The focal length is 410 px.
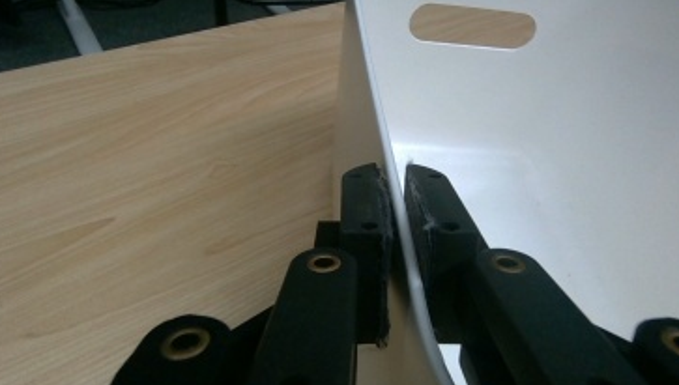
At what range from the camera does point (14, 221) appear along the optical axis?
0.246 meters

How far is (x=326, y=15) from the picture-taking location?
1.544 ft

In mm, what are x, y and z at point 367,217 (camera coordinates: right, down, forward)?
(6, 5, 83)

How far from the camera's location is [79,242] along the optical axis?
24.0 centimetres

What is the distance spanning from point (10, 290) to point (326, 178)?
19.0 cm

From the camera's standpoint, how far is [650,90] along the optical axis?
0.235m

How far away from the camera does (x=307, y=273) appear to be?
7.0 centimetres

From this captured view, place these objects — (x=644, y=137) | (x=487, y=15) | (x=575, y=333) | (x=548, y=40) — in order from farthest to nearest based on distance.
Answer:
1. (x=487, y=15)
2. (x=548, y=40)
3. (x=644, y=137)
4. (x=575, y=333)

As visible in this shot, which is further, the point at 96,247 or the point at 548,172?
the point at 548,172

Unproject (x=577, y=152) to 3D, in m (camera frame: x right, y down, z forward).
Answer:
(0.166, -0.028, 0.276)

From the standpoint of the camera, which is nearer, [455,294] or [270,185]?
[455,294]

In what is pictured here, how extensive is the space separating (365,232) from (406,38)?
8.46 inches

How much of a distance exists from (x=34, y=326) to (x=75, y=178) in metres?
0.103

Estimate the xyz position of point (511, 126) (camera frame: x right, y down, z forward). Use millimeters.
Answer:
(130, -50, 302)

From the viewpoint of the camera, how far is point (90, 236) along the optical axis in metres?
0.244

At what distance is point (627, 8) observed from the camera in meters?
0.238

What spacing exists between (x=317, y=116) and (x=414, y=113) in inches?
3.42

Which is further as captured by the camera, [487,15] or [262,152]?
[487,15]

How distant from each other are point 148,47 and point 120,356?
29.5cm

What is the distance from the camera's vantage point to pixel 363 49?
144mm

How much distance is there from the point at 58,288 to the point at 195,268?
2.72 inches

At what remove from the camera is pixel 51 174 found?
0.273 meters

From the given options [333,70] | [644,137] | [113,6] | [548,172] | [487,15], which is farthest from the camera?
[113,6]
